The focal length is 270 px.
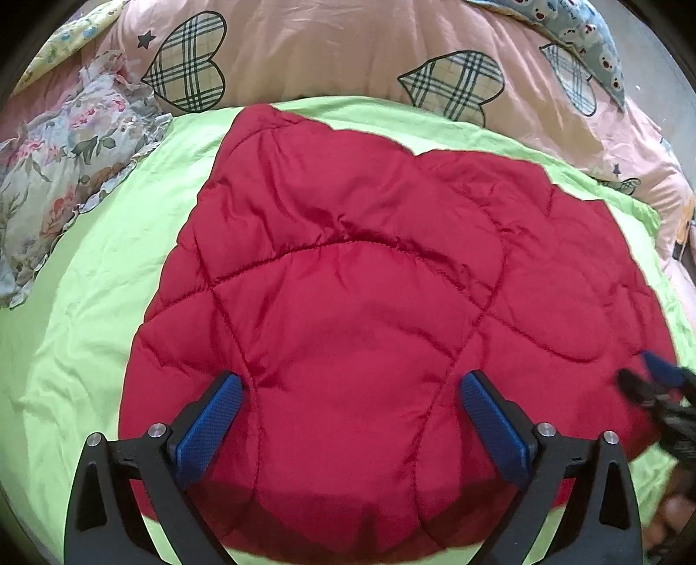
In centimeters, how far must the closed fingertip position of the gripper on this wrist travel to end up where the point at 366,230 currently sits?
7.0

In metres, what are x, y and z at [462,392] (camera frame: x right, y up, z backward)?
(0.046, -0.040, -0.100)

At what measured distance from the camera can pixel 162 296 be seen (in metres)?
0.114

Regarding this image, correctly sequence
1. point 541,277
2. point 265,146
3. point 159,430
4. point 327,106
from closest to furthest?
point 159,430
point 541,277
point 265,146
point 327,106

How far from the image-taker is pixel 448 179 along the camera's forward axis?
0.640 ft

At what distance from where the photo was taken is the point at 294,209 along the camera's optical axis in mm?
144

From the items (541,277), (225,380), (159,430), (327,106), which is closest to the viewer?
(159,430)

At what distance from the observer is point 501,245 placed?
0.153 meters

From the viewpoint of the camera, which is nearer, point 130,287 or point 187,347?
point 187,347

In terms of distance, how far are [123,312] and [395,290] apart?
250 millimetres

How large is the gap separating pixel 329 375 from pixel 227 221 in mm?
99

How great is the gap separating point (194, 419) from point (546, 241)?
0.748ft

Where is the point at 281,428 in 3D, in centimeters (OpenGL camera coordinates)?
(-2.8, -5.2, -9.5)

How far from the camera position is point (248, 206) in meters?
0.139

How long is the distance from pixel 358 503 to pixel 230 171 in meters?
0.195

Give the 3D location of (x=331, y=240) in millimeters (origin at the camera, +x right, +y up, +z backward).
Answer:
(-11, 29, -139)

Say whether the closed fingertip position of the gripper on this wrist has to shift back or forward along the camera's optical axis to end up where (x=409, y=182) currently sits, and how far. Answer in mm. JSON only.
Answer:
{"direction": "forward", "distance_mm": 29}

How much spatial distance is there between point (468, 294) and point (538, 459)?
0.291 feet

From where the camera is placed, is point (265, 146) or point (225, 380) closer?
point (225, 380)

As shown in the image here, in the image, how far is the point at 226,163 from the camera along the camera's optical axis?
0.156 meters

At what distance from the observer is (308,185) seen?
149mm

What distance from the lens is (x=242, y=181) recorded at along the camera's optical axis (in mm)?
146

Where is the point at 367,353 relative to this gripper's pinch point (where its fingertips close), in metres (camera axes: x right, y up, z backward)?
(0.006, 0.012, 0.025)

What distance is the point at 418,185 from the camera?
0.160 meters

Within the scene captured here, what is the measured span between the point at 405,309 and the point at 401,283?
14 mm

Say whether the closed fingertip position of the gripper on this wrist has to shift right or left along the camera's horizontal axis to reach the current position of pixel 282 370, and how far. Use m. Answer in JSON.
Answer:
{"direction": "left", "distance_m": 0.028}

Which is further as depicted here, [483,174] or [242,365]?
[483,174]
